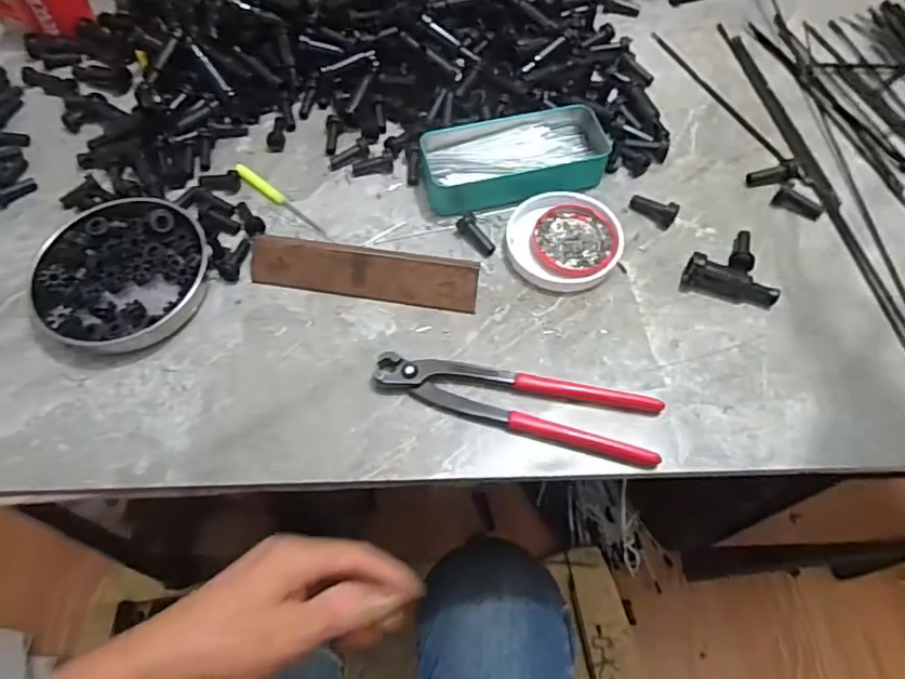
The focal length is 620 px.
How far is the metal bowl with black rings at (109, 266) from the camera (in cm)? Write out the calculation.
Edges: (30, 278), (207, 278)
Actual size parallel to the image plane ≈ 14.3 cm
Apparent size = 207 - 30 = 177 px
Depth = focal length * actual size / apparent size = 620 * 14.3 / 177 = 50.1 cm
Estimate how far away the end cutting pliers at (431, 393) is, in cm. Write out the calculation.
Edges: (376, 360), (658, 414)
Actual size parallel to the image plane ≈ 20.1 cm
Apparent size = sqrt((658 - 376)^2 + (414 - 360)^2) = 287 px
Depth = focal length * actual size / apparent size = 620 * 20.1 / 287 = 43.4 cm
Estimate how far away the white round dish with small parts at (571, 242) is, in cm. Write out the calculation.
Edges: (503, 242), (624, 242)
Actual size parallel to the image plane ≈ 9.6 cm
Apparent size = 624 - 503 = 121 px
Depth = focal length * actual size / apparent size = 620 * 9.6 / 121 = 49.2 cm
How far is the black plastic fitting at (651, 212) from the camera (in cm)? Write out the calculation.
Edges: (632, 196), (673, 223)
Actual size parallel to the image plane ≈ 4.0 cm
Apparent size = sqrt((673 - 632)^2 + (223 - 196)^2) = 49 px
Depth = focal length * actual size / apparent size = 620 * 4.0 / 49 = 50.6 cm
